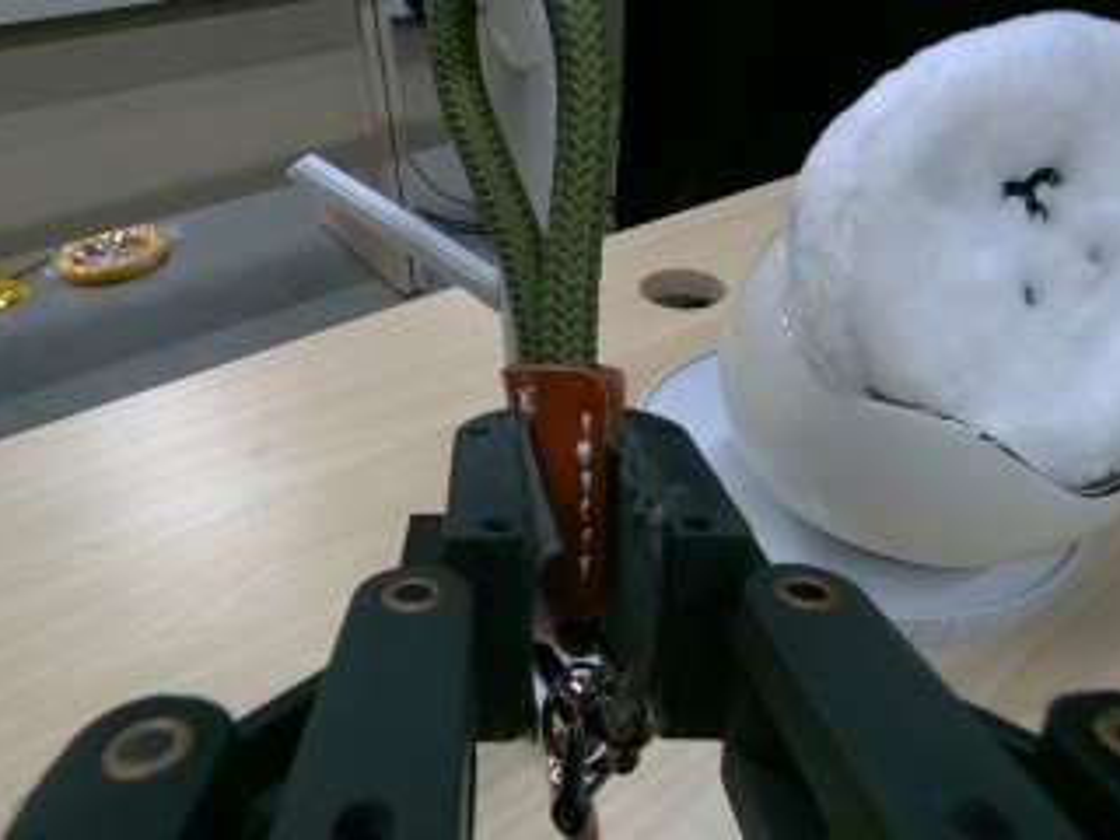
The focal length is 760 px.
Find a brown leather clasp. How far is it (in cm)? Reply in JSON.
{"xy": [565, 400], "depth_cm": 9.9}
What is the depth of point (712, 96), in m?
1.26
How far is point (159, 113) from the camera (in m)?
1.30
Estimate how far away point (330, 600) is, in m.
0.27
